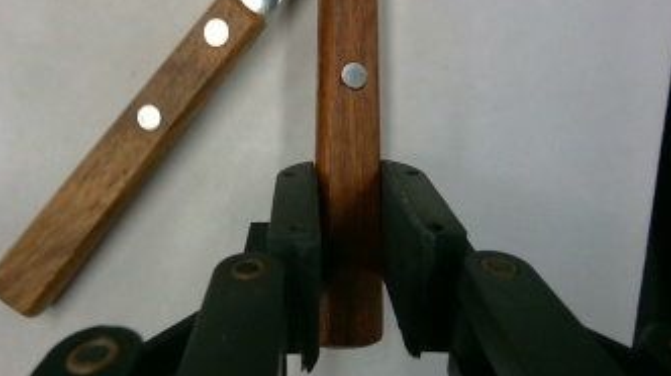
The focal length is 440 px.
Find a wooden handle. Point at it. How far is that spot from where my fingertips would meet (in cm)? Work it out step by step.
Where the fingertips would meet: at (348, 197), depth: about 11.4 cm
Wooden handle: at (35, 269), depth: about 10.9 cm
Forward = object depth - fingertip depth = 10.9 - 11.4 = -0.5 cm
Right of the fingertips: about -7.9 cm
Down from the fingertips: about 1.8 cm
Total distance = sqrt(forward^2 + right^2 + down^2) = sqrt((-0.5)^2 + (-7.9)^2 + 1.8^2) = 8.1 cm
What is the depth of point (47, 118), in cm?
12.0
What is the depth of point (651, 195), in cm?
11.2
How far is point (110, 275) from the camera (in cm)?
11.8
